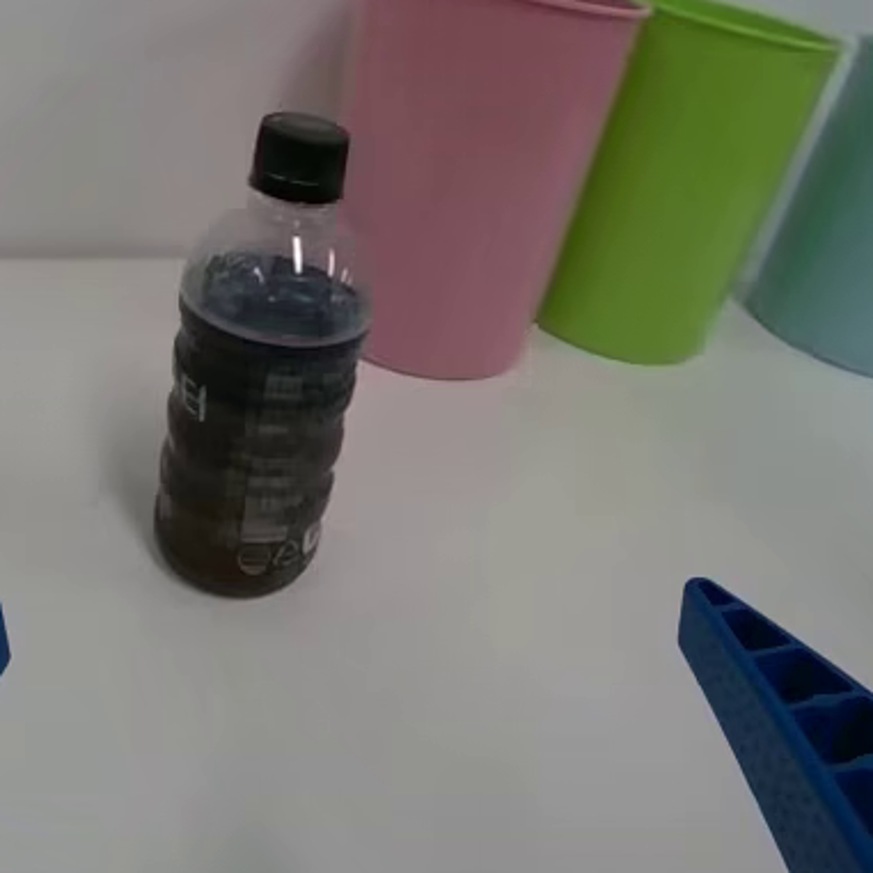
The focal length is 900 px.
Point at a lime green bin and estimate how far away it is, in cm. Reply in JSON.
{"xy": [690, 177], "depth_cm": 55.0}
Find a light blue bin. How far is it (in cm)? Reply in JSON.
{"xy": [837, 218], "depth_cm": 65.6}
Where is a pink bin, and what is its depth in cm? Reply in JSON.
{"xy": [480, 163], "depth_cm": 47.2}
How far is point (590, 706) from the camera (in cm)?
33.6
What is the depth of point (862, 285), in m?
0.652
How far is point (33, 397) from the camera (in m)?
0.445
